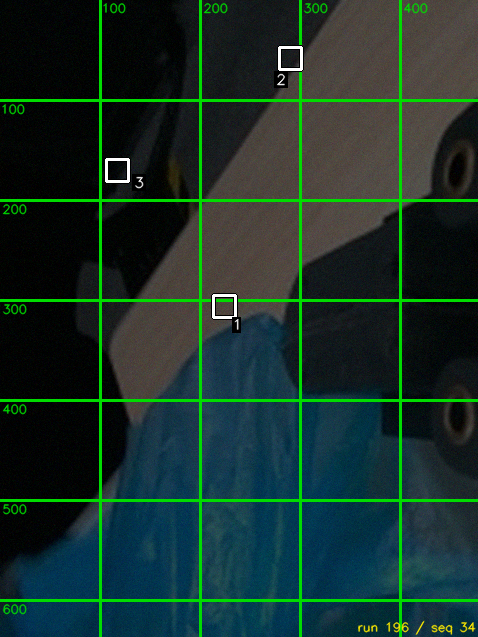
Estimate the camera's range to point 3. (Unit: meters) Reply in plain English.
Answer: It's 2.02 m away.
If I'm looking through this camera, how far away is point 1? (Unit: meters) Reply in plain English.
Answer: It's roughly 0.66 m from the lens.
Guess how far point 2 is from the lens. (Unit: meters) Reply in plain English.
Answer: The depth is 1.59 m.
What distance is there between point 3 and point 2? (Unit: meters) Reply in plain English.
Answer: ~0.63 m
